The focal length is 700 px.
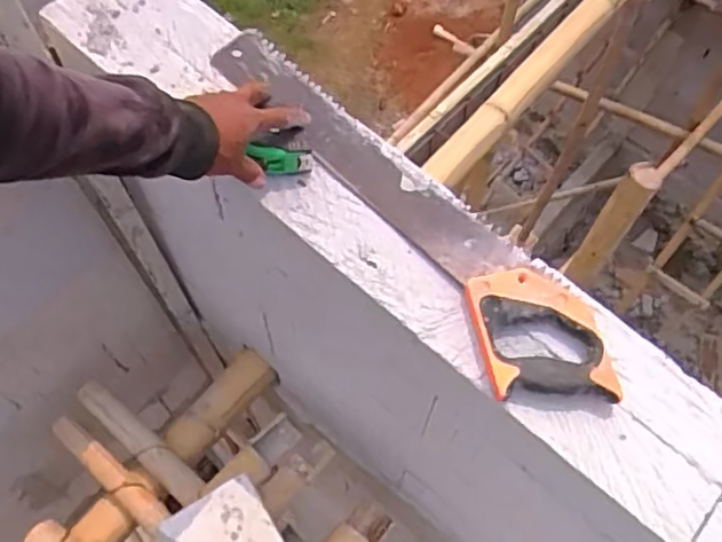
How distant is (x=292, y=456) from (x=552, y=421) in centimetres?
61.6

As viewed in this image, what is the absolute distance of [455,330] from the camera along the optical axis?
2.251 feet

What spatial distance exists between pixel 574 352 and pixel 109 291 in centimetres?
88.4

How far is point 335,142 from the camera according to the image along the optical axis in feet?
2.496

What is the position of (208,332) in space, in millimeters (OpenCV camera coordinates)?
(-323, 131, 1496)

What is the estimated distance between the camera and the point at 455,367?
67.5 centimetres

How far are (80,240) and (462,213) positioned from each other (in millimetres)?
632

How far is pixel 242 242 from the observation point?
0.902 metres

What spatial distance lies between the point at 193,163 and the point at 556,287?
14.09 inches

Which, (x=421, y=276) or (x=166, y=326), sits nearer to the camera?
(x=421, y=276)

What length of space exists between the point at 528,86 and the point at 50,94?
1.350 meters

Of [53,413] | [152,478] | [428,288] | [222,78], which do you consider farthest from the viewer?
[53,413]

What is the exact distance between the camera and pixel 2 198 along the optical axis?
88.0 cm

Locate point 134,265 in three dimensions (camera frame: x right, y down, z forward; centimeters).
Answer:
(-39.4, -1.0, 123.1)

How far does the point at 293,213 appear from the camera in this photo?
2.385ft

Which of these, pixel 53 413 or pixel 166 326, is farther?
pixel 166 326

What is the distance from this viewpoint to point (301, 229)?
726 millimetres

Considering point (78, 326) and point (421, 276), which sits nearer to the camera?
point (421, 276)

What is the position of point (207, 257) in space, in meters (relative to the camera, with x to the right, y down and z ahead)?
(-0.229, -0.020, 1.056)

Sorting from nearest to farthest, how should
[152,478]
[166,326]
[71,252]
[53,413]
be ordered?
[71,252] < [152,478] < [53,413] < [166,326]

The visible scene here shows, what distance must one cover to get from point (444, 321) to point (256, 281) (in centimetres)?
36.8

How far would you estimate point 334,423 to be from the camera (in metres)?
1.285

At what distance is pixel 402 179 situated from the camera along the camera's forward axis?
0.744 meters
